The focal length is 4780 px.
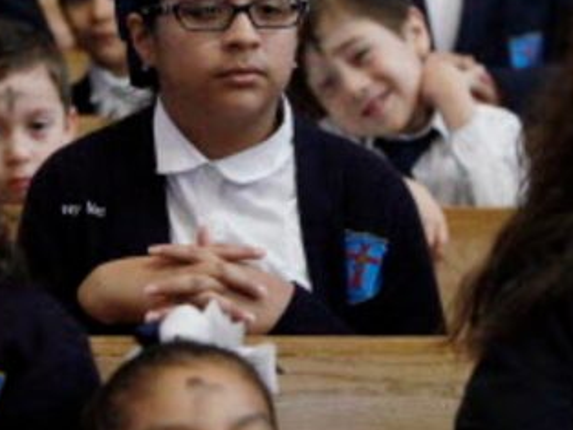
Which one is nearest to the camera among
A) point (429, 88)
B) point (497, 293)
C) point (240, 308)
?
point (497, 293)

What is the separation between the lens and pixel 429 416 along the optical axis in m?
7.14

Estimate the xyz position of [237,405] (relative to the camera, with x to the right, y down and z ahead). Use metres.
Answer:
(-0.06, 0.24, 6.08)

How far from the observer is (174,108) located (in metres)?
7.72

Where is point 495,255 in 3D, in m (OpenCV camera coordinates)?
(0.26, 0.05, 5.99)

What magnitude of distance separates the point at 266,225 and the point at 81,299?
0.47 meters

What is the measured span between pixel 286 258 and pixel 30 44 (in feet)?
5.16

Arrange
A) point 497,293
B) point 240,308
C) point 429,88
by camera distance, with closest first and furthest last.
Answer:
point 497,293 < point 240,308 < point 429,88

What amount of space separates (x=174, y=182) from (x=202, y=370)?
5.39 ft

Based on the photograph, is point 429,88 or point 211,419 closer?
point 211,419

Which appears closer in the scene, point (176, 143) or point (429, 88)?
point (176, 143)

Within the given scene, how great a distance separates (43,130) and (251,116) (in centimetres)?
158

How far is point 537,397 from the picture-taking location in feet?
18.8

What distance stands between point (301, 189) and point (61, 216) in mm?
390

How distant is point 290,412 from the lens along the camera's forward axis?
279 inches

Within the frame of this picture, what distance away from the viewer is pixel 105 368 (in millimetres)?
6902

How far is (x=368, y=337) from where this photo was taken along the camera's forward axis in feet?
24.1

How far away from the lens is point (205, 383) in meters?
6.10

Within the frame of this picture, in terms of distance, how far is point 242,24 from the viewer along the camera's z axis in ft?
25.0

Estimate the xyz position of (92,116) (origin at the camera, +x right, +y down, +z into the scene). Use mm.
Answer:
(-446, -227, 10993)

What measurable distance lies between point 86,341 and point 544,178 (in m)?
0.62

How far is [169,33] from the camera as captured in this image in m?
7.71
